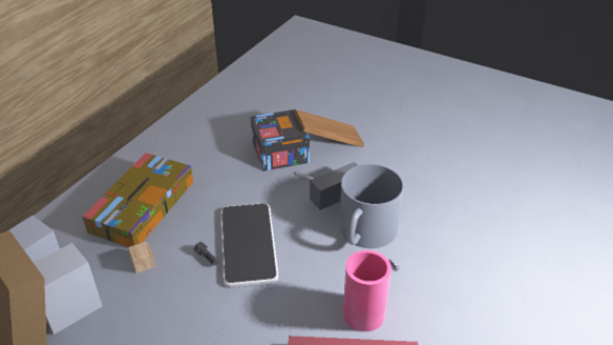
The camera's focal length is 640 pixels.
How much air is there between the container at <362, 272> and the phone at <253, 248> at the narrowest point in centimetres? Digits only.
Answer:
9.6
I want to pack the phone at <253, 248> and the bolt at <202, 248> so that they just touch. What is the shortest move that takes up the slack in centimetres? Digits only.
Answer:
0.5
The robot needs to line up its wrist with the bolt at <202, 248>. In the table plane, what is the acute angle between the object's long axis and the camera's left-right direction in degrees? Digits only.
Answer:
48
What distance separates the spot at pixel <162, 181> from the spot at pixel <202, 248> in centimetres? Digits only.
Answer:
13.6
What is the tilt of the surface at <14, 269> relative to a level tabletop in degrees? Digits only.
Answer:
14
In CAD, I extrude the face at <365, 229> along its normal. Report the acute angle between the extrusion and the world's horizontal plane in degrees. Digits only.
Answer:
0
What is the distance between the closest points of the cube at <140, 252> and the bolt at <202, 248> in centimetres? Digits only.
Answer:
5.5
